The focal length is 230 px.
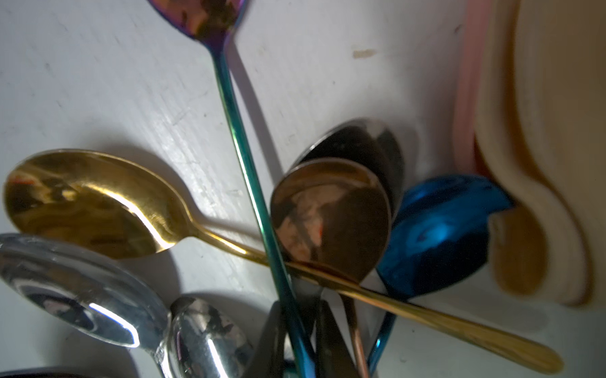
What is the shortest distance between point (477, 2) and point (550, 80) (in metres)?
0.032

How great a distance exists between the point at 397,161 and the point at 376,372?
0.304 ft

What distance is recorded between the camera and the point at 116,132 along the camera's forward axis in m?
0.080

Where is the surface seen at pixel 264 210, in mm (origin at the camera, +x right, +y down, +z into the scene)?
(-14, 7, 81)

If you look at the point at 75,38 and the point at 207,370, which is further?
the point at 207,370

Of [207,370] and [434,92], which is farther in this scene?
[207,370]

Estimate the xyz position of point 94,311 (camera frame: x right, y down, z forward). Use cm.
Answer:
(-7.6, 4.2, 8.1)

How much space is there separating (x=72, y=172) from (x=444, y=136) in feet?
0.436

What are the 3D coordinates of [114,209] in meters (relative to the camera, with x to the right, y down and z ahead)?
(-0.069, 0.007, 0.081)

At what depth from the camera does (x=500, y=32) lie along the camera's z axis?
2.98 inches

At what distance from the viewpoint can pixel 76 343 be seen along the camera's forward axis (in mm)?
101

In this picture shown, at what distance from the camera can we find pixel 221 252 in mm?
92

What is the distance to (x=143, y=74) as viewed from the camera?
2.96 inches

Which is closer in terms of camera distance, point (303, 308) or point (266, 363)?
point (266, 363)

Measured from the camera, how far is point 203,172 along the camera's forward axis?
84mm

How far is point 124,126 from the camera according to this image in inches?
3.12

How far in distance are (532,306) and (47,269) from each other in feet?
0.620

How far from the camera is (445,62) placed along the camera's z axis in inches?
3.07

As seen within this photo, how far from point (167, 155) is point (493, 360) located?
0.163 m

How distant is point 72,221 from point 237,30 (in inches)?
3.44

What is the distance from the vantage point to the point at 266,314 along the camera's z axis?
0.328ft
